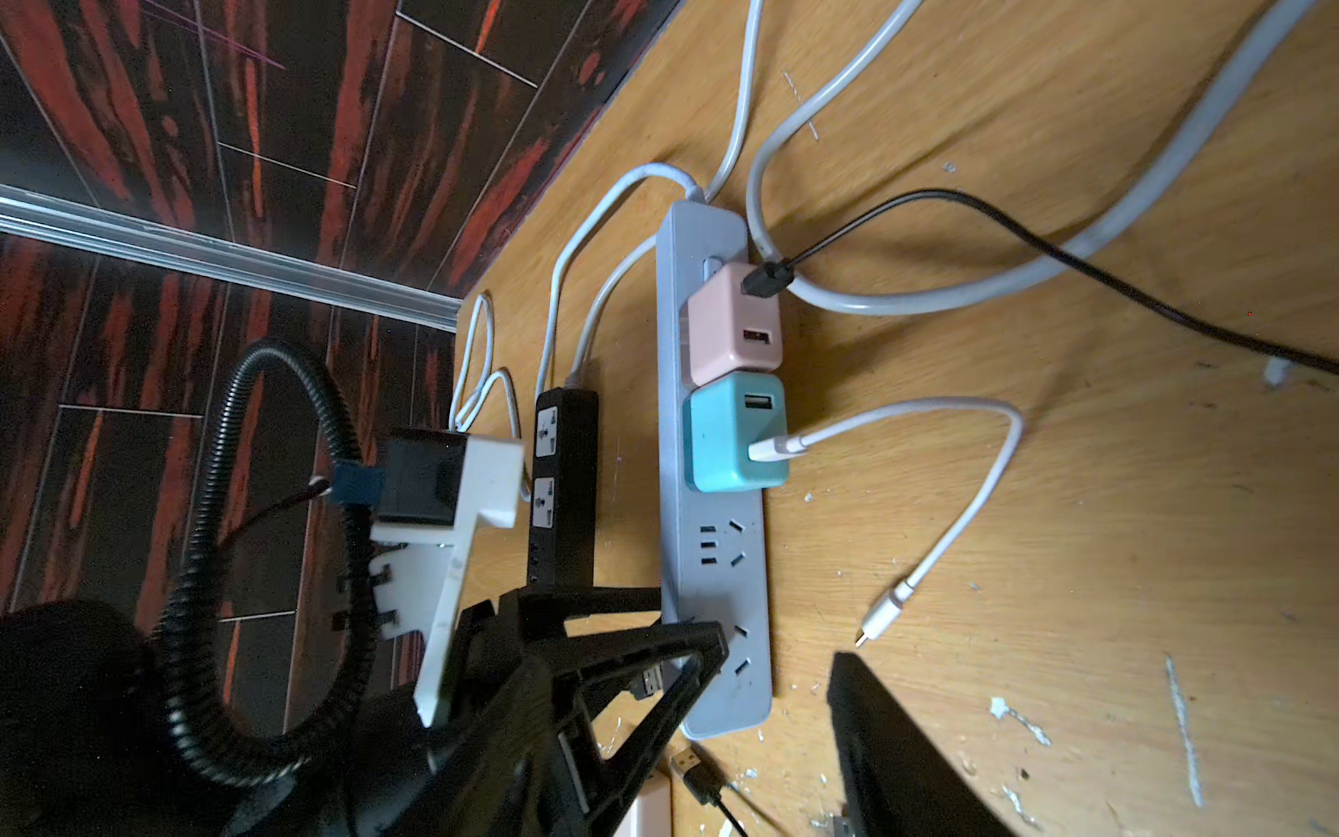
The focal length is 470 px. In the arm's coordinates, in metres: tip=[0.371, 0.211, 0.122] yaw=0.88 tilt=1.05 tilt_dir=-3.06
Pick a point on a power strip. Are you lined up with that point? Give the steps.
Power strip: pixel (713, 545)
Going straight down, the gripper lands at: (928, 615)
Offset right in the image ≈ -0.077 m
Offset up in the image ≈ 0.019 m
Image right, in the arm's axes = (cos(yaw), sin(yaw)) = (cos(0.88), sin(0.88)) = (0.637, 0.771)
Image up, in the arm's axes = (-sin(yaw), cos(yaw)) = (-0.771, 0.637)
Move = offset right * image right + offset up * image up = -0.077 * (0.637, 0.771) + 0.019 * (-0.771, 0.637) = (-0.064, -0.047) m
New position = tip + move = (0.371, 0.211) + (-0.064, -0.047) = (0.307, 0.164) m
Length of the move = sqrt((-0.064)^2 + (-0.047)^2) = 0.079 m
Lined up (within 0.02 m)? 0.079 >= 0.02, so no
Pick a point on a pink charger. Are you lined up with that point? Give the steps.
Pink charger: pixel (732, 321)
Going straight down, the gripper lands at: (928, 615)
Offset right in the image ≈ -0.039 m
Offset up in the image ≈ 0.100 m
Image right, in the arm's axes = (cos(yaw), sin(yaw)) = (cos(0.88), sin(0.88)) = (0.637, 0.771)
Image up, in the arm's axes = (-sin(yaw), cos(yaw)) = (-0.771, 0.637)
Move = offset right * image right + offset up * image up = -0.039 * (0.637, 0.771) + 0.100 * (-0.771, 0.637) = (-0.102, 0.034) m
New position = tip + move = (0.371, 0.211) + (-0.102, 0.034) = (0.269, 0.245) m
Length of the move = sqrt((-0.102)^2 + 0.034^2) = 0.108 m
Lined up (within 0.02 m)? 0.108 >= 0.02, so no
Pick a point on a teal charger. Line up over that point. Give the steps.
Teal charger: pixel (736, 408)
Going straight down, the gripper lands at: (928, 615)
Offset right in the image ≈ -0.041 m
Offset up in the image ≈ 0.069 m
Image right, in the arm's axes = (cos(yaw), sin(yaw)) = (cos(0.88), sin(0.88)) = (0.637, 0.771)
Image up, in the arm's axes = (-sin(yaw), cos(yaw)) = (-0.771, 0.637)
Move = offset right * image right + offset up * image up = -0.041 * (0.637, 0.771) + 0.069 * (-0.771, 0.637) = (-0.079, 0.012) m
New position = tip + move = (0.371, 0.211) + (-0.079, 0.012) = (0.292, 0.223) m
Length of the move = sqrt((-0.079)^2 + 0.012^2) = 0.080 m
Already lined up (within 0.02 m)? 0.080 >= 0.02, so no
